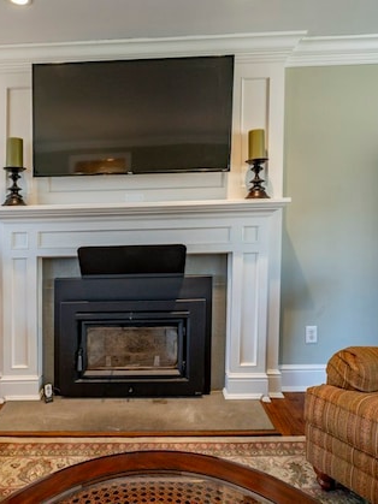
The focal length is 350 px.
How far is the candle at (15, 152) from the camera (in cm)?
227.0
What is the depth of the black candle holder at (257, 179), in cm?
225.4
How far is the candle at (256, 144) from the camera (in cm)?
221.9
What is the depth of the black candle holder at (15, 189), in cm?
231.1
